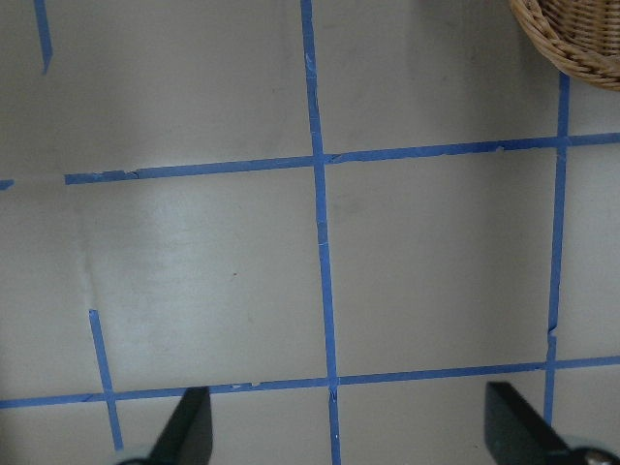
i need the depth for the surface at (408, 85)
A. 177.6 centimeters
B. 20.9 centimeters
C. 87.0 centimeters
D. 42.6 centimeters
D
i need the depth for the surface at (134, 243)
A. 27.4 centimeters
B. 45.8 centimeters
B
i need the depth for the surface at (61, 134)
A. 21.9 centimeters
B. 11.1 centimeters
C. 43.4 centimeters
C
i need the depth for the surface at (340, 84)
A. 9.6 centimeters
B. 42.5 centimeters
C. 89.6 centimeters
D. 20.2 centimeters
B
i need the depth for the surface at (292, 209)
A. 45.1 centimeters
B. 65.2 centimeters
A
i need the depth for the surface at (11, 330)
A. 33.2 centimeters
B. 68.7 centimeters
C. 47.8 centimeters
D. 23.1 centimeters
C
